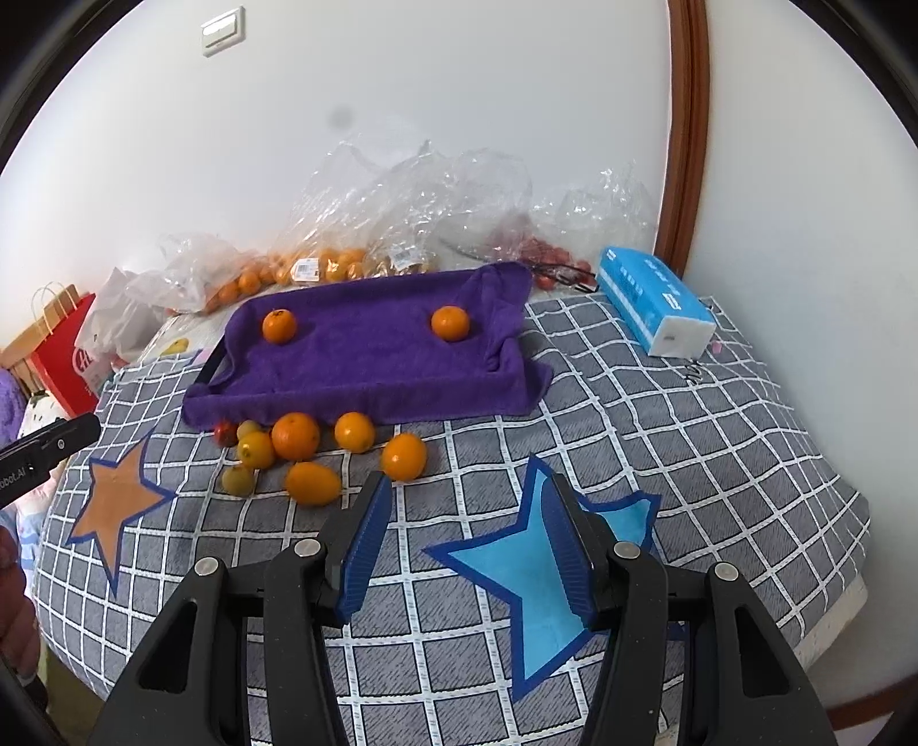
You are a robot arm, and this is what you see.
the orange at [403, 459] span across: 3.2 centimetres.
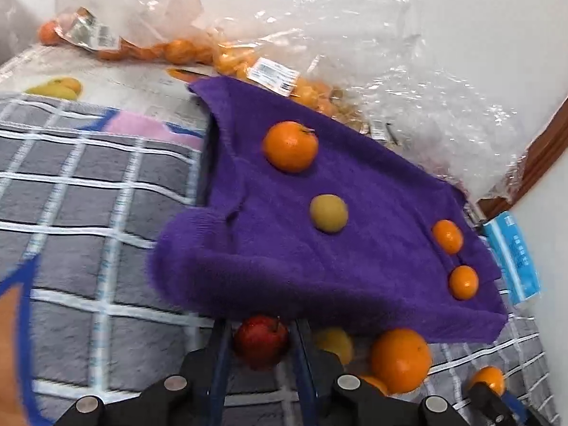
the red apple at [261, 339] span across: 2.1 centimetres.
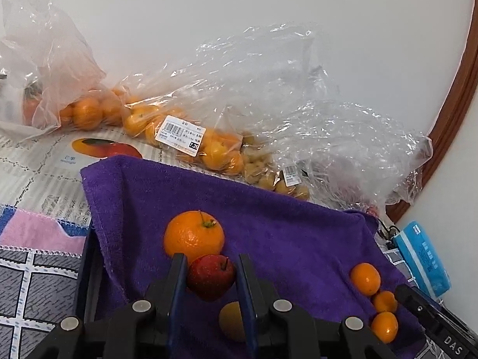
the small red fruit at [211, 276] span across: 2.3 centimetres.
